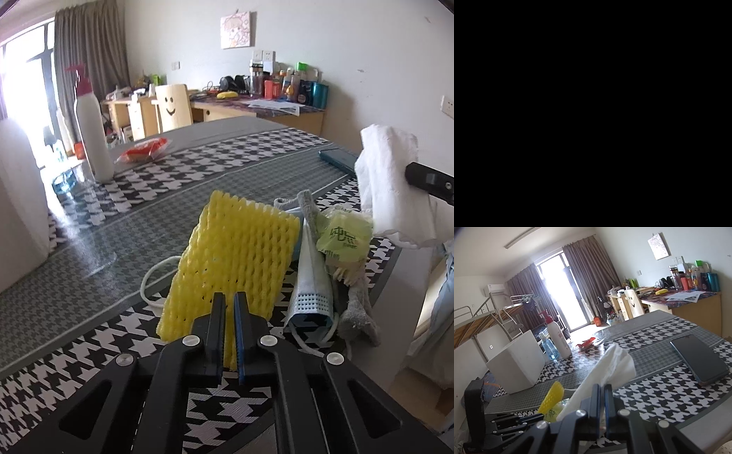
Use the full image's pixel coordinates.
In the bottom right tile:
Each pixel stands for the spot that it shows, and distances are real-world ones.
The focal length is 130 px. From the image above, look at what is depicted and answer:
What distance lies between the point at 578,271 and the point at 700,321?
3.487 meters

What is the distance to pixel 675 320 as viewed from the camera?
39.0 centimetres

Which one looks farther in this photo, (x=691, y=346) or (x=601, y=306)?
(x=601, y=306)

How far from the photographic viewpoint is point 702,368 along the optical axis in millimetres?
157

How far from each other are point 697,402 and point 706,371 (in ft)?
0.203

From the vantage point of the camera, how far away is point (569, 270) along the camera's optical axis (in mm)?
3449

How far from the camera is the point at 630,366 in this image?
0.406 ft

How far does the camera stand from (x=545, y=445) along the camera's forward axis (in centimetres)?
4.8

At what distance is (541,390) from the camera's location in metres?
0.336

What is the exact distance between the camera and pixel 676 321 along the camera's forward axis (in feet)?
1.241

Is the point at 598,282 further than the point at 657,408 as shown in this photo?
Yes

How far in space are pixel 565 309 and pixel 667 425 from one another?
4.044m

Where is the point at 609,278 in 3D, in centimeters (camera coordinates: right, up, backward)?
(44.4, 181.5, -339.0)

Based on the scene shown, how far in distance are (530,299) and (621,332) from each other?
2956mm

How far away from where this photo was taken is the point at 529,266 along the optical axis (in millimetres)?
3153

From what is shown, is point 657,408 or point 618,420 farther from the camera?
point 657,408

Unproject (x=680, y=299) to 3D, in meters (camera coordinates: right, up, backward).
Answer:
(0.501, 0.256, -0.591)
